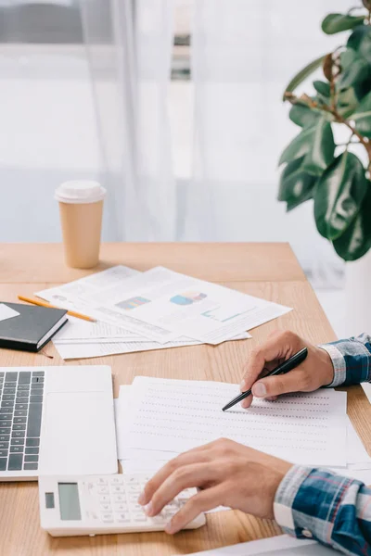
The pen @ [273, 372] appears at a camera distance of 55 in.
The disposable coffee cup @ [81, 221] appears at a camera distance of 69 in.
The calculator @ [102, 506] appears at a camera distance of 46 in.
